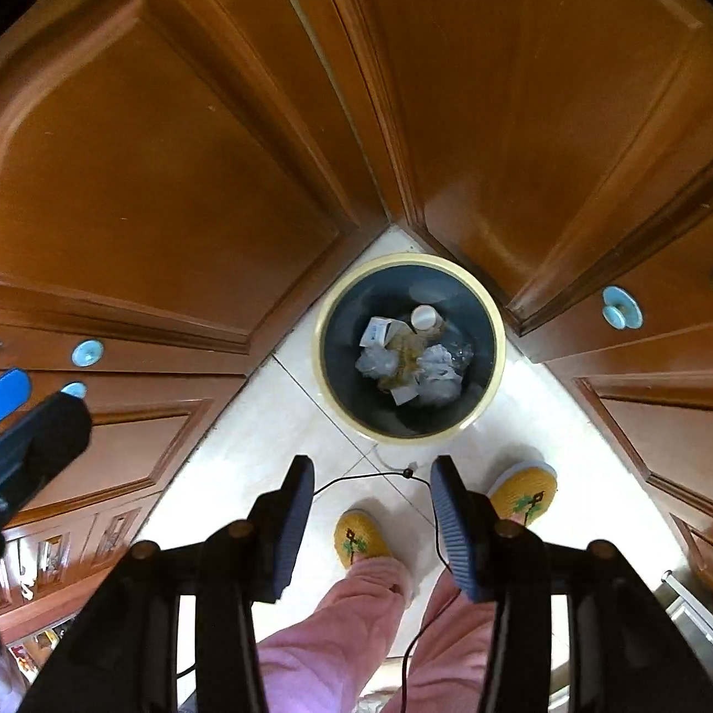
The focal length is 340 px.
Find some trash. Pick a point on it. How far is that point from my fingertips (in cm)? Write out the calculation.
Where the fingertips would meet: at (373, 468), depth ≈ 12.9 cm
Trash: at (375, 363), depth ≈ 56.1 cm
Ahead = object depth − fingertip depth = 56.1 − 12.9 = 43.2 cm
Right of the fingertips ≈ 0.6 cm
Down from the fingertips ≈ -5.6 cm
Distance = √(ahead² + right² + down²) = √(43.2² + 0.6² + (-5.6)²) = 43.6 cm
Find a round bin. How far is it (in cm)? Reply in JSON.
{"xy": [387, 286], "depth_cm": 49.1}
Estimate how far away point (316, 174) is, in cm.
36.0
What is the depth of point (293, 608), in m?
0.695
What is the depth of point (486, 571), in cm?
7.0
